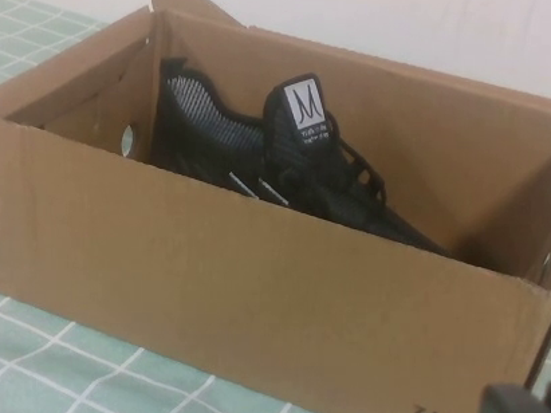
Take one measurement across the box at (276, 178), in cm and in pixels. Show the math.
Actual size ≈ 23.4 cm
Edge pixels: (208, 372), (323, 46)
Apparent size = √((323 − 208)² + (372 − 46)²) = 346 px
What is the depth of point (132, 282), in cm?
50.8
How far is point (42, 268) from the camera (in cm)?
54.4
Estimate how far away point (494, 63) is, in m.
0.727
